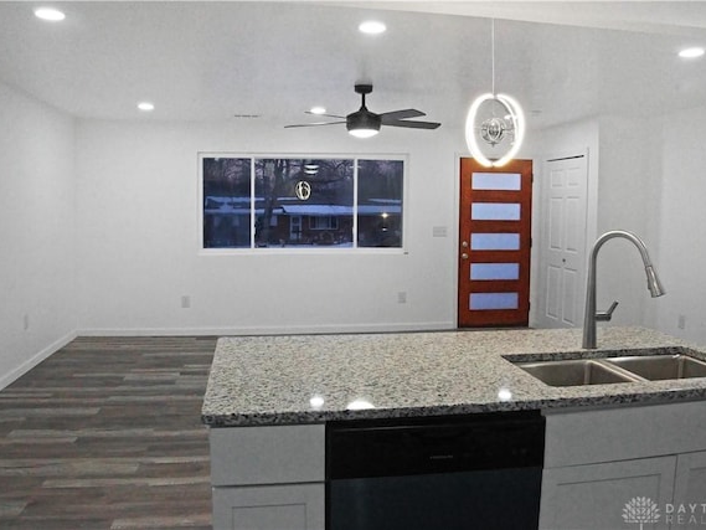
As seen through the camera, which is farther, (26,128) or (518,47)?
(26,128)

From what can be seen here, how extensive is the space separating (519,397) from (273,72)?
3063 mm

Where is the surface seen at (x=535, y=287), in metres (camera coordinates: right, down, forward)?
(2.11, 0.26, 7.12)

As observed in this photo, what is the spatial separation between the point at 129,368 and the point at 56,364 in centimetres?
65

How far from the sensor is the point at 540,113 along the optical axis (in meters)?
5.76

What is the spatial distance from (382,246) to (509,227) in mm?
1463

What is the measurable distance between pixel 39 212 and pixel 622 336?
479cm

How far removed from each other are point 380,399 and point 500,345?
32.4 inches

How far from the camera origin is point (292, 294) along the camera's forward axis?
675 cm

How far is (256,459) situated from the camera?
1608 millimetres

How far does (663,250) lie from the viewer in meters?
5.78

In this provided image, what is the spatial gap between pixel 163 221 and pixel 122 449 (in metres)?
3.40

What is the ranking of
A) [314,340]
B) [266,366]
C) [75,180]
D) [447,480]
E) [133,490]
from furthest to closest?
1. [75,180]
2. [133,490]
3. [314,340]
4. [266,366]
5. [447,480]

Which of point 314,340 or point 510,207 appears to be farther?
point 510,207

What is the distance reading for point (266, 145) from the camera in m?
6.59

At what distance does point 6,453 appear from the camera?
3.44 meters

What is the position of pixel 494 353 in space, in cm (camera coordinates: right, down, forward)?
(52, 32, 225)

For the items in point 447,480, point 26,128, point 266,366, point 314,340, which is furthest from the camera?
point 26,128

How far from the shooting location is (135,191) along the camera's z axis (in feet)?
21.2

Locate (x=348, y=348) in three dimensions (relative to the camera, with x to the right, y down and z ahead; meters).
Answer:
(-0.02, 0.31, 2.30)

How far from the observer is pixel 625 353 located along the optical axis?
231 centimetres

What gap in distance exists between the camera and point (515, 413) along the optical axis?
1726 mm

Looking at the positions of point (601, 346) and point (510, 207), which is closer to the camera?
point (601, 346)
